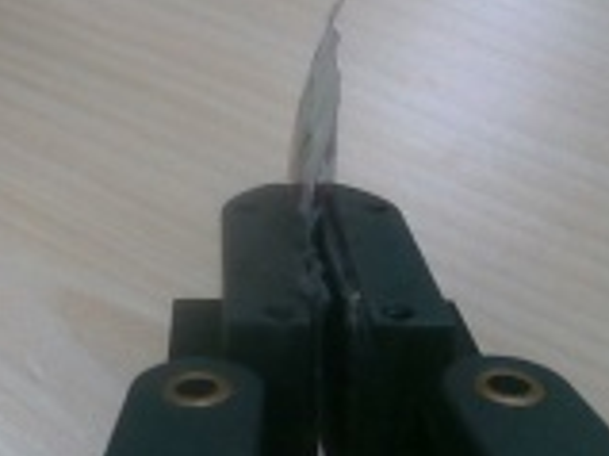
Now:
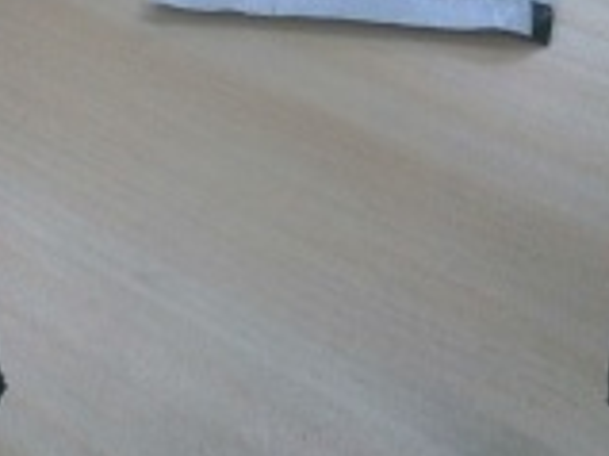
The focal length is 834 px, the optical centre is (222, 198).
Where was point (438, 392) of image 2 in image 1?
out of view
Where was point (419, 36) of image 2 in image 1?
out of view
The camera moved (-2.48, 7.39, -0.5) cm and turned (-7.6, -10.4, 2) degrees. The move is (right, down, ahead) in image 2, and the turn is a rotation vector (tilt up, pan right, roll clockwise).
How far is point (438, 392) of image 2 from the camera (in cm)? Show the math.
Same point in image 1: out of view, so can't triangulate
Estimated depth ≈ 12.8 cm
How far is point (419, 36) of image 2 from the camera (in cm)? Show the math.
Same point in image 1: out of view, so can't triangulate
Estimated depth ≈ 17.1 cm
